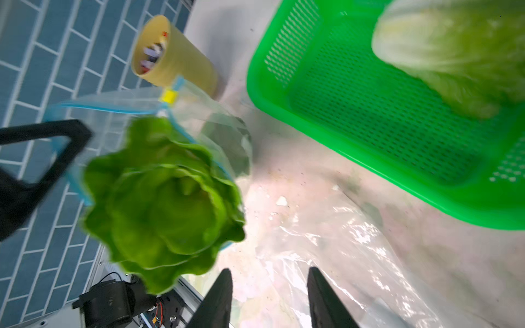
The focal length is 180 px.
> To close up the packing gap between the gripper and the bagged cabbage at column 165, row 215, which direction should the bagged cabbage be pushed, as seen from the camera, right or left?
right
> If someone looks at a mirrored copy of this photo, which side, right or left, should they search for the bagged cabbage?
right
